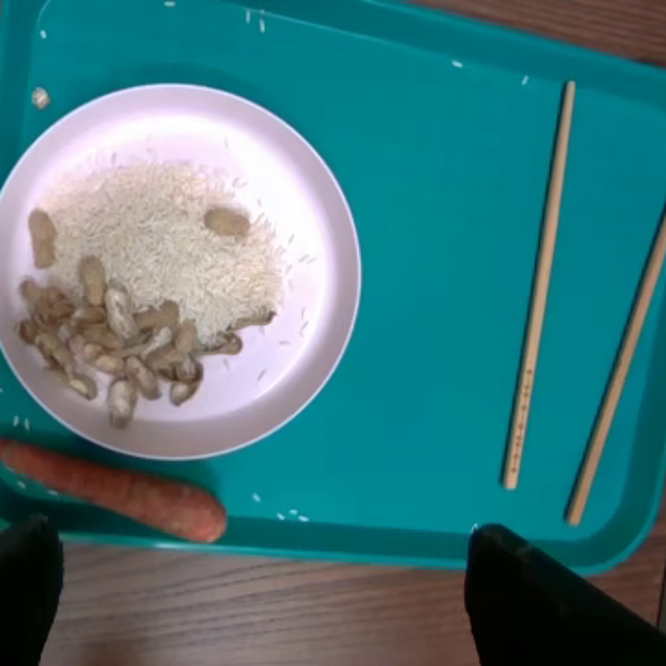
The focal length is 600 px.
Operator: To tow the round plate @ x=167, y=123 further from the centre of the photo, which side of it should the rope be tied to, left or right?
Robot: Left.
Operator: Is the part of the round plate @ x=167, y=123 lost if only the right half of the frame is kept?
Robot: Yes.
